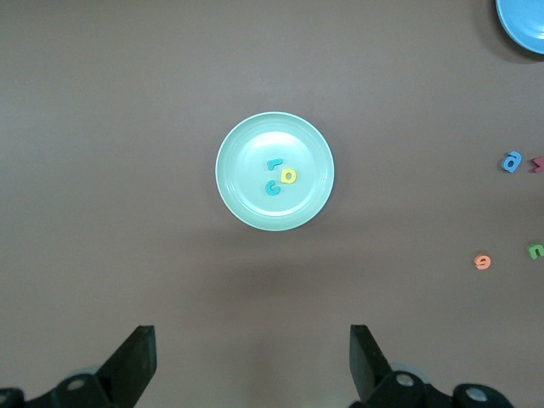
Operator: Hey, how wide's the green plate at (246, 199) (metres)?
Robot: 0.198
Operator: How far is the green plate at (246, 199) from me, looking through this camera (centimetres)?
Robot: 57.2
